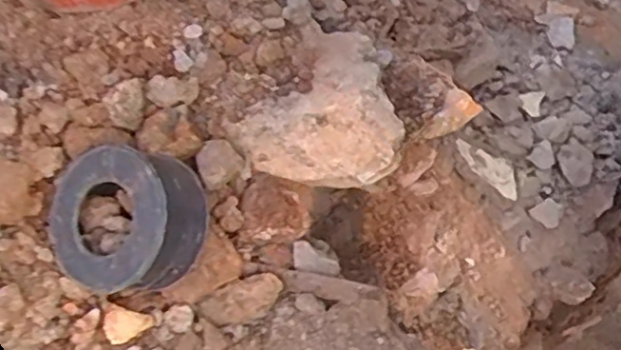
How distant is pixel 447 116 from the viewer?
1.725 ft

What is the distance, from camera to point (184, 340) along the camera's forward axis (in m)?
0.402

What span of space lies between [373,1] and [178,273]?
395 millimetres

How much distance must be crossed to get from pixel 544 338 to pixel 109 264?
71.6cm

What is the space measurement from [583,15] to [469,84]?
0.246m

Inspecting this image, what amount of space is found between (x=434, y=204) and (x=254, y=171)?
0.319 metres

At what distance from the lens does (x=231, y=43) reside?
460 millimetres

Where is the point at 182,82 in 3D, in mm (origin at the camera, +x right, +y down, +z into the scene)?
(-83, -60, 435)

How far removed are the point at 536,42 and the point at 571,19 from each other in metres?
0.055

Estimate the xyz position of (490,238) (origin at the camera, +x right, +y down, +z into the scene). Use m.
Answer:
(0.202, 0.071, 0.746)

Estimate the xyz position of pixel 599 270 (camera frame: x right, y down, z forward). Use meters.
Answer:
(0.341, 0.113, 0.786)

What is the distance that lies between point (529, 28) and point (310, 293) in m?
0.576

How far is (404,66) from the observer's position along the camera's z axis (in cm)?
54.6

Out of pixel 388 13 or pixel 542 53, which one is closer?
pixel 388 13

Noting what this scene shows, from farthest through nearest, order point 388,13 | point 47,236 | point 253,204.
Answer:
point 388,13, point 253,204, point 47,236

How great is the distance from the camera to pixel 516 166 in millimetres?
752

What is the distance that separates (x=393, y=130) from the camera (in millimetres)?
442

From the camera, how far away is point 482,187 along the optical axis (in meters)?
0.731

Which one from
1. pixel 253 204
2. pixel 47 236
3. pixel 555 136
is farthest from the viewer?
pixel 555 136

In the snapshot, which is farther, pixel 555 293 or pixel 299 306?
pixel 555 293

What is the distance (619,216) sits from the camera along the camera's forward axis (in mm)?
842

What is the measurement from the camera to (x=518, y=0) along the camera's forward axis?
0.886 m

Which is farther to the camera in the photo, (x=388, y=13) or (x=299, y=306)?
(x=388, y=13)
